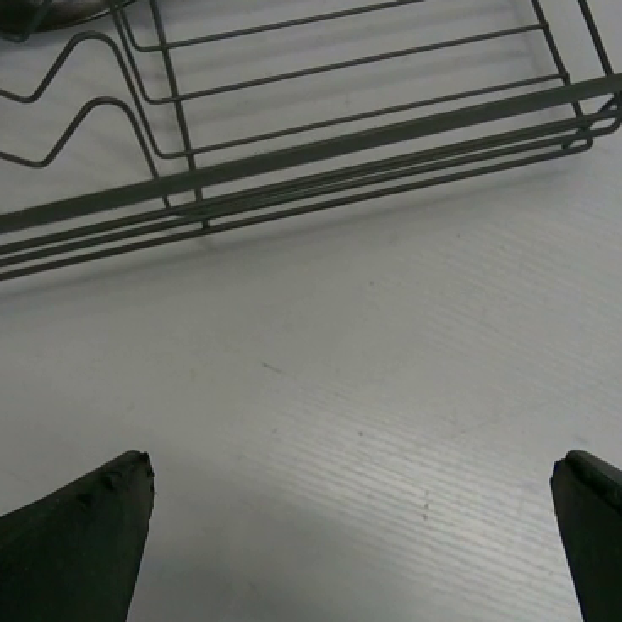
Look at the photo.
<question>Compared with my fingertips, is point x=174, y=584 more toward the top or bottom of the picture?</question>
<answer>Point x=174, y=584 is closer to the bottom edge than the fingertips.</answer>
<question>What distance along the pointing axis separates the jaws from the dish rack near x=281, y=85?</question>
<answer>Something like 24.9 centimeters.</answer>
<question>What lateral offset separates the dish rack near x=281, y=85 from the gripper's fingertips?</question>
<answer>It comes to 3.6 centimeters to the left.</answer>
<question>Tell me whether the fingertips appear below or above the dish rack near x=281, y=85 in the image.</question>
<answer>In the image, the fingertips are below the dish rack near x=281, y=85.</answer>
